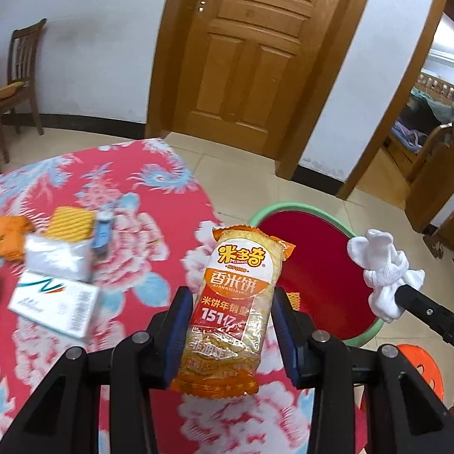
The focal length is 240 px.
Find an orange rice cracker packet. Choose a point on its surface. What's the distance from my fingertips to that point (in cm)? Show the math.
Where the fingertips would meet: at (234, 294), depth ≈ 13.1 cm
Orange rice cracker packet: at (226, 332), depth ≈ 9.9 cm
Ahead = object depth − fingertip depth = 9.9 − 13.1 = -3.2 cm
Right of the fingertips ≈ -0.3 cm
Down from the fingertips ≈ 1.0 cm
Straight-line distance = √(ahead² + right² + down²) = √((-3.2)² + (-0.3)² + 1.0²) = 3.4 cm
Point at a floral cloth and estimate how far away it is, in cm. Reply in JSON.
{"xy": [163, 242], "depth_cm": 25.1}
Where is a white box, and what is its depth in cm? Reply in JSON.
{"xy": [61, 304], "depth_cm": 15.3}
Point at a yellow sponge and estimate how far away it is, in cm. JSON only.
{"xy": [69, 223], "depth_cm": 20.9}
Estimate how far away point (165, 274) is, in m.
0.226
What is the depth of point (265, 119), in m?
1.395
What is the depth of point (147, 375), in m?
0.063
